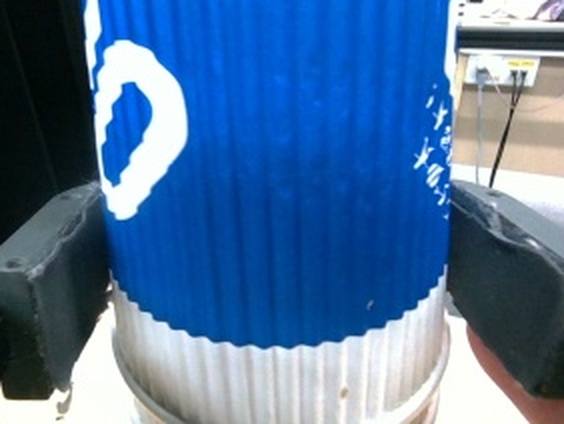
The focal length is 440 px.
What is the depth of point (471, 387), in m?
0.34
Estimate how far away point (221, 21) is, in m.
0.06
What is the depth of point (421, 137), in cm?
6.4
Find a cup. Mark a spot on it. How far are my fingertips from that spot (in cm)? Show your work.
Where the fingertips would meet: pixel (272, 209), depth ≈ 11.2 cm
Cup: pixel (271, 49), depth ≈ 5.5 cm
Ahead = object depth − fingertip depth = 5.5 − 11.2 = -5.7 cm
Right of the fingertips ≈ -0.5 cm
Down from the fingertips ≈ -2.4 cm
Total distance = √(ahead² + right² + down²) = √((-5.7)² + (-0.5)² + (-2.4)²) = 6.2 cm
